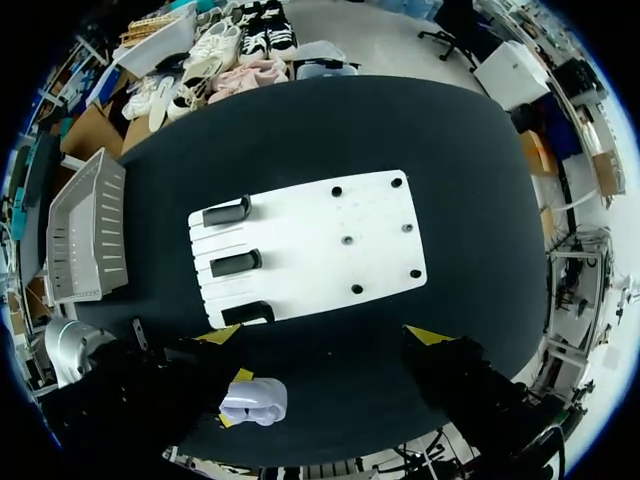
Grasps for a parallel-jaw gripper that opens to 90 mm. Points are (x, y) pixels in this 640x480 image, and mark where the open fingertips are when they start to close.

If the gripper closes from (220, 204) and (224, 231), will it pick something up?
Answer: Yes

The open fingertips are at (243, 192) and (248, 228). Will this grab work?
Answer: Yes

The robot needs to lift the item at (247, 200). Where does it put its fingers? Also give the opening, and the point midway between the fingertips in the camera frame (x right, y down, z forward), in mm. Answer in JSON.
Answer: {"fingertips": [[229, 198], [235, 232]], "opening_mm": 43, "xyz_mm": [-112, -44, 238]}

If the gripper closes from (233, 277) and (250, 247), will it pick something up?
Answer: No

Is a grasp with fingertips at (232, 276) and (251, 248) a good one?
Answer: No

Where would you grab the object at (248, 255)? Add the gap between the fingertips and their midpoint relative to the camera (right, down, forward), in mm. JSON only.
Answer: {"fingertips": [[237, 245], [245, 279]], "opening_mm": 42, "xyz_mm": [-100, 14, 239]}

